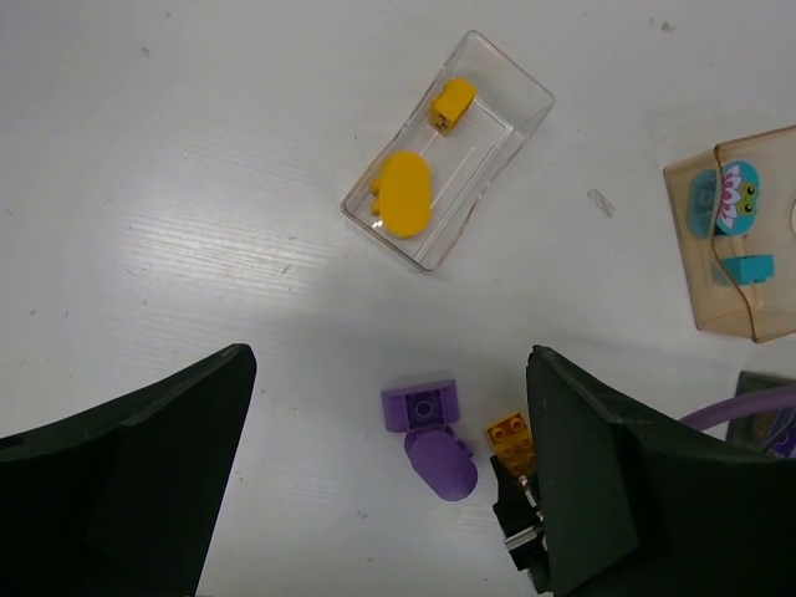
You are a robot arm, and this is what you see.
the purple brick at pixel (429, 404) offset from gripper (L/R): 30 millimeters right
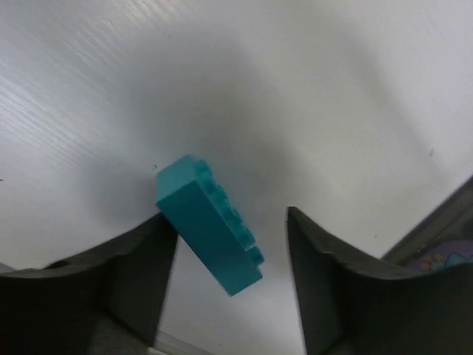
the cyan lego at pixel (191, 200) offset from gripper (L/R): 14 millimeters left
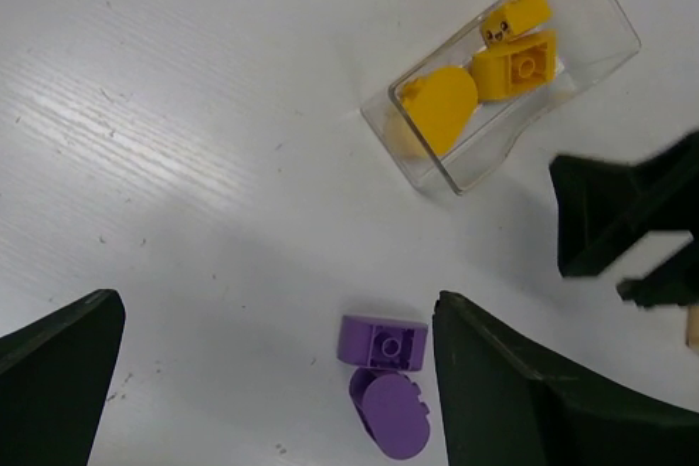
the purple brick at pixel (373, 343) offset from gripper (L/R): 65 millimeters right
